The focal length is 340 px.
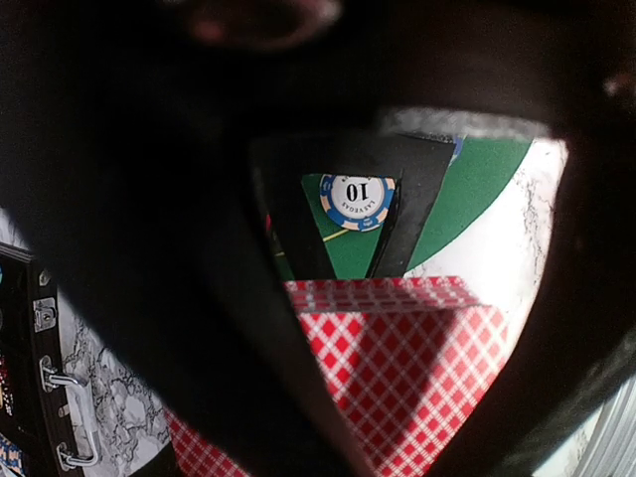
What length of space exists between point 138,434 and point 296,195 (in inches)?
10.21

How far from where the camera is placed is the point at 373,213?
17.5 centimetres

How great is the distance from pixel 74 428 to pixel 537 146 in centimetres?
45.8

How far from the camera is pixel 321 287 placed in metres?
0.06

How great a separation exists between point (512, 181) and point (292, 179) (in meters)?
0.15

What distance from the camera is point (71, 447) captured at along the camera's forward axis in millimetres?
227

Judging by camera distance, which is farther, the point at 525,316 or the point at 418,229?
the point at 525,316

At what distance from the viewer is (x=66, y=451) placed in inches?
8.47

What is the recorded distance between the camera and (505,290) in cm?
18.1

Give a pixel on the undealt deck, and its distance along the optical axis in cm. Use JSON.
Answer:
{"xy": [416, 358], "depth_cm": 4.9}

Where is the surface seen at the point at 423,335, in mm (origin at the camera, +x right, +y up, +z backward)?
(15, -14, -49)

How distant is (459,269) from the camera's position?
18.4cm

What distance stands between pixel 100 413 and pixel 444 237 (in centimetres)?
31.4

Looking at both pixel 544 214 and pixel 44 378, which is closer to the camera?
pixel 544 214

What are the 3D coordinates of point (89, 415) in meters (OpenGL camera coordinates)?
(-0.206, -0.150, -0.219)

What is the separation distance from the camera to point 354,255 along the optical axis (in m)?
0.19

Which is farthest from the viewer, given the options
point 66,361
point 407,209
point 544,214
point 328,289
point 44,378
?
point 66,361

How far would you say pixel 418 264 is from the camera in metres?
0.19
